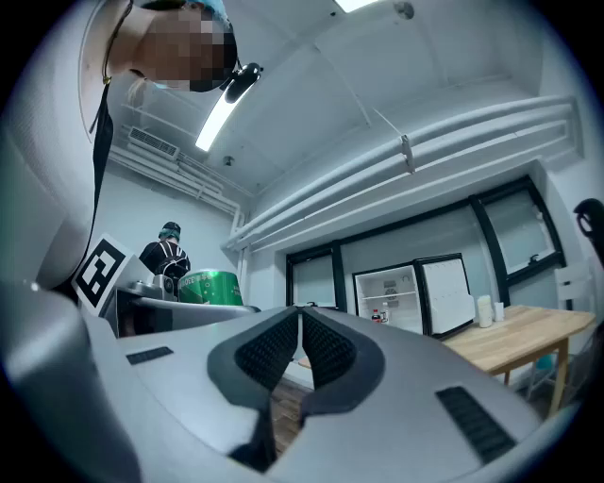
**Question:** Depth check: is the spot at pixel column 331, row 207 in front of the fridge from the camera's point of view? (Y/N)
Not visible? Then just say "absent".
**Answer:** N

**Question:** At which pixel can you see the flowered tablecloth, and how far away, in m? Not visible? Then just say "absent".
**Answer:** absent

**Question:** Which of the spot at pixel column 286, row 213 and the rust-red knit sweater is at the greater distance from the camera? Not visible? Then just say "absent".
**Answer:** absent

